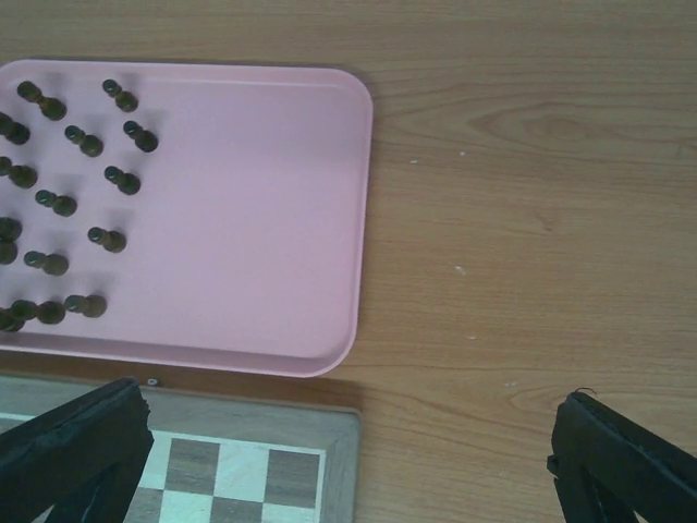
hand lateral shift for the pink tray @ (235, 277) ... Left 8.4 cm
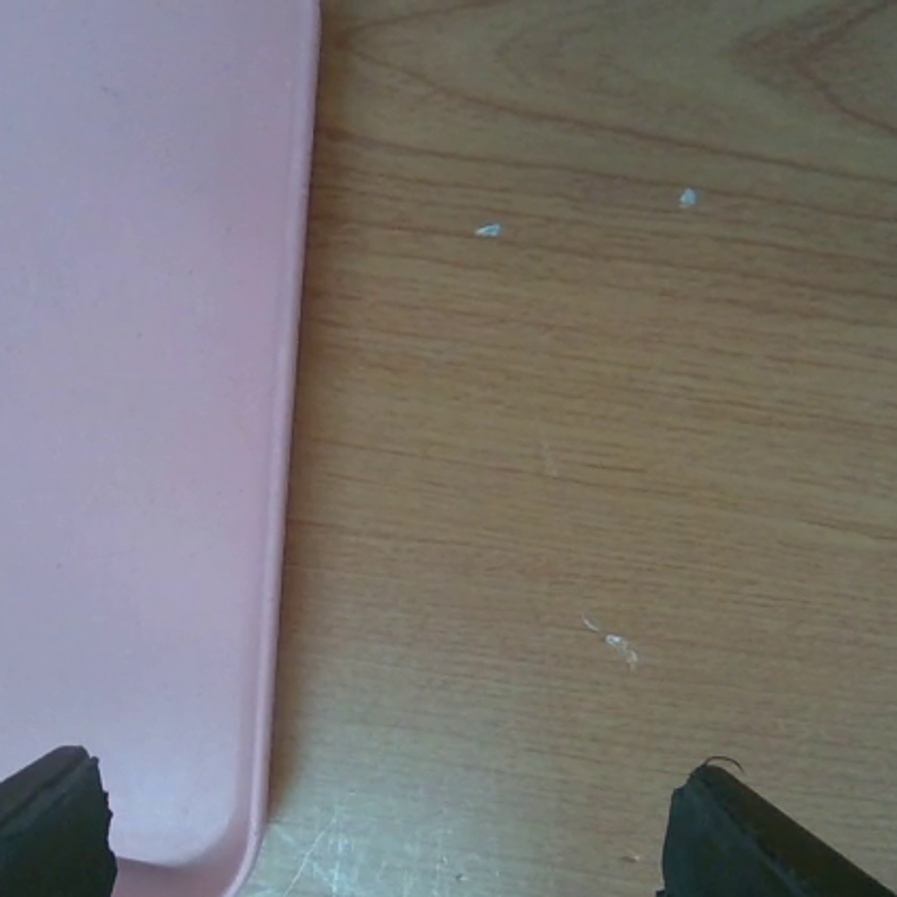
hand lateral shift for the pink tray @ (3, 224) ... Left 8.1 cm
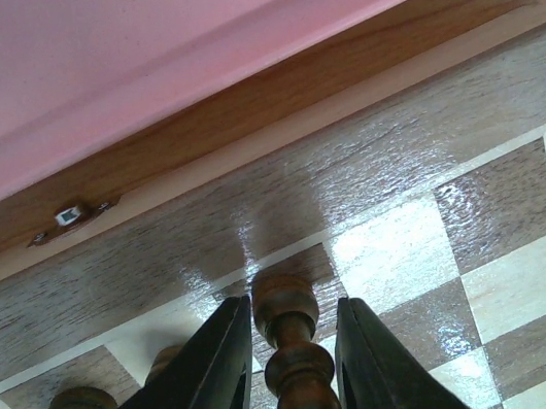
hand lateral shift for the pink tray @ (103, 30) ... Left 4.6 cm
